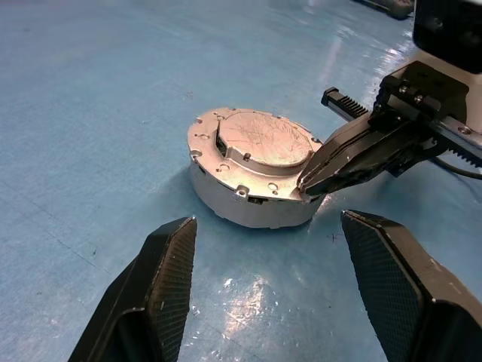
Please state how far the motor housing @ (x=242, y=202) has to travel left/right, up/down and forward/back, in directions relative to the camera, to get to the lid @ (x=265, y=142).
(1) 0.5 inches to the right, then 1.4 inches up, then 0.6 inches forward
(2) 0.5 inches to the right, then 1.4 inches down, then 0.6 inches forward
1
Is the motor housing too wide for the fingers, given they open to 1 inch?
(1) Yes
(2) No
1
